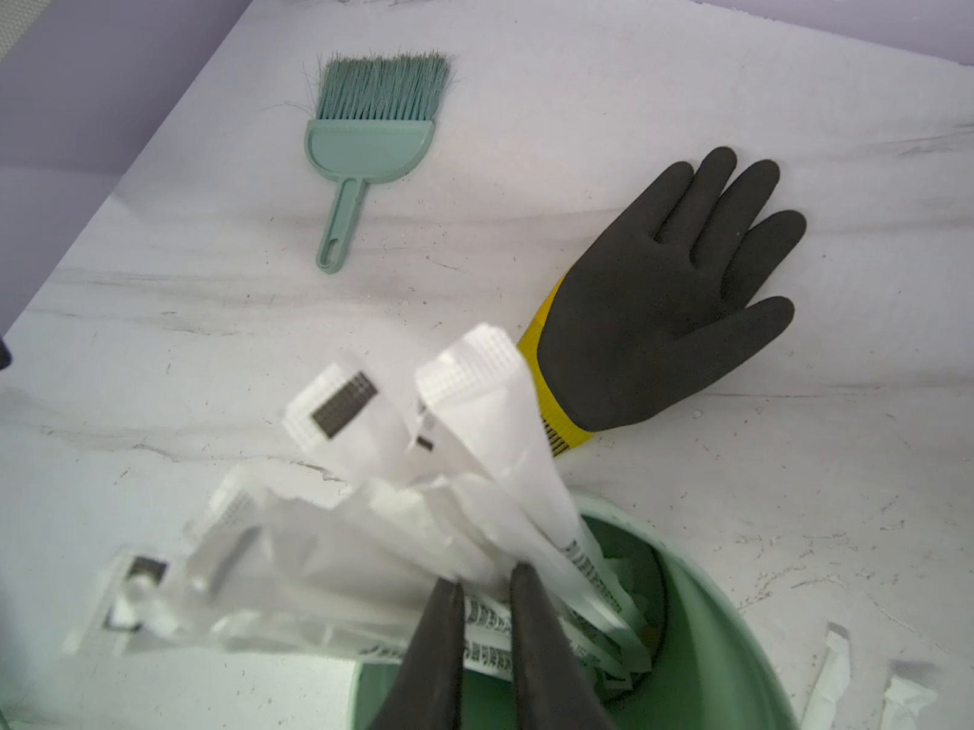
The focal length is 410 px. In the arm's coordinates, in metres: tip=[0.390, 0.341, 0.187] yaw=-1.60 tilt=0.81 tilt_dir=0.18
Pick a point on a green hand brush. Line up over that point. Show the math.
Green hand brush: at (370, 130)
Where the gripper would land: (485, 590)
Error right in the picture ≈ -0.135 m
Error up in the picture ≈ 0.300 m
Picture right, in the arm's axes = (cos(yaw), sin(yaw)) = (cos(-1.60), sin(-1.60)) = (-0.029, -1.000)
Picture up, in the arm's axes = (-sin(yaw), cos(yaw)) = (1.000, -0.029)
Move = error right × picture right + error up × picture up = -0.135 × (-0.029, -1.000) + 0.300 × (1.000, -0.029) = (0.304, 0.126) m
Goal = tip + move = (0.390, 0.341) + (0.304, 0.126) = (0.694, 0.467) m
Length of the move = √(0.304² + 0.126²) = 0.329 m
Lined up to begin with (within 0.02 m)? 0.329 ≥ 0.02, so no
